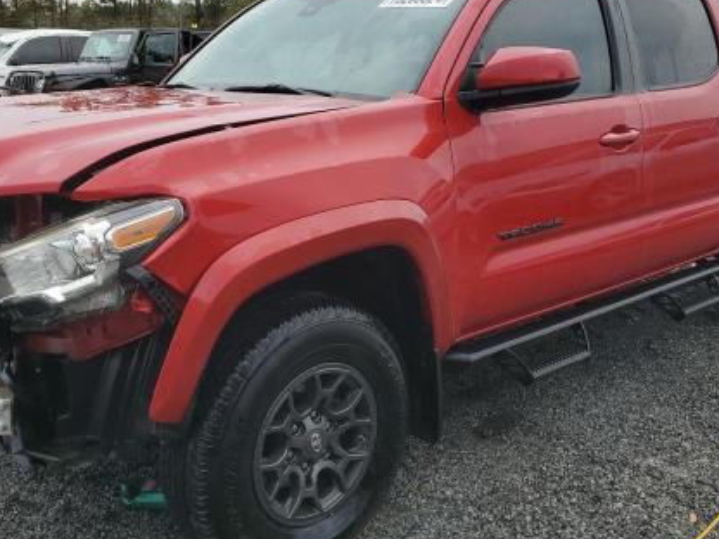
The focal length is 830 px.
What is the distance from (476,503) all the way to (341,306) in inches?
37.5

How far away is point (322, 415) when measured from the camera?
254 cm

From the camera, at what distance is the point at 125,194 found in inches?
81.0

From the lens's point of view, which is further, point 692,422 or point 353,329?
point 692,422

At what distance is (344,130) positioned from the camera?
8.09 feet

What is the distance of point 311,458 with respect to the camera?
253 cm

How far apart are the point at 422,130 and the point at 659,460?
1.65 meters

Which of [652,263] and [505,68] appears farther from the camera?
[652,263]

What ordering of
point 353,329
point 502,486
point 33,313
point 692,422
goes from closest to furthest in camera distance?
point 33,313 → point 353,329 → point 502,486 → point 692,422

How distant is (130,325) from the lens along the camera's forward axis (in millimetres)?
2089

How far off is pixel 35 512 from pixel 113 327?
114cm

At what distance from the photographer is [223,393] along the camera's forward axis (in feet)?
7.33

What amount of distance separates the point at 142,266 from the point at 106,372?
12.3 inches

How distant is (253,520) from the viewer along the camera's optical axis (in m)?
2.34

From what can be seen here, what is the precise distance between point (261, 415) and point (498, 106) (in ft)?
4.30

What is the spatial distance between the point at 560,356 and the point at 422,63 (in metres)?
1.29

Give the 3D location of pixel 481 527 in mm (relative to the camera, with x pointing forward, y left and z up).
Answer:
(2807, -402, -852)

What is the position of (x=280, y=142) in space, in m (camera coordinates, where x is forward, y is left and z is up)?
(2.33, 0.22, 0.36)

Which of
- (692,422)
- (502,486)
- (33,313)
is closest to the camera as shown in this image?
(33,313)

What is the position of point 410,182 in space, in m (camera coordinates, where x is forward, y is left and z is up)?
(2.55, -0.16, 0.27)

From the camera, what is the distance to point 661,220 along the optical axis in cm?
361

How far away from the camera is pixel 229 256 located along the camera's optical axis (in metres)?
2.14

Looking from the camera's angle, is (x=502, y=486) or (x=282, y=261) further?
(x=502, y=486)
